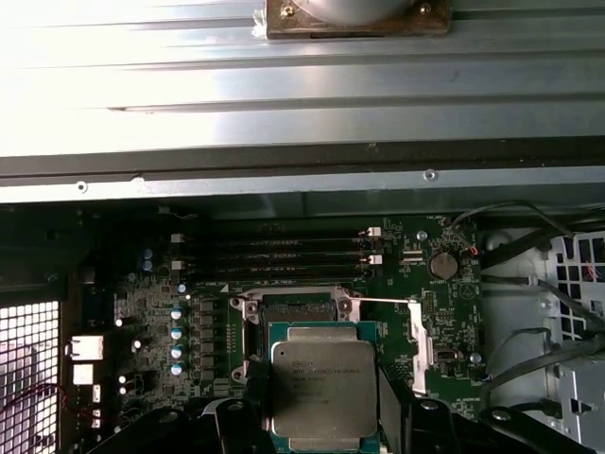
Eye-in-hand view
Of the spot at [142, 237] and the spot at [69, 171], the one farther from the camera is the spot at [142, 237].
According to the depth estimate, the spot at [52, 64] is 33cm from the camera.
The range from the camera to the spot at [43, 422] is 24cm.
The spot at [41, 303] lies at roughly 24cm from the camera.
